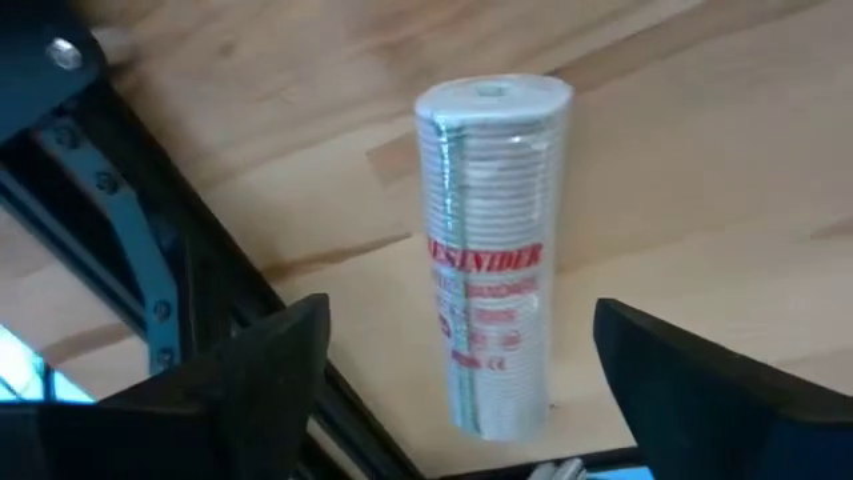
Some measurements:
the wrapped roll at <492, 254> L-R distance from jaws: right: 1.1 cm
forward TCP travel left to the wrapped roll at <492, 254>: 3.7 cm
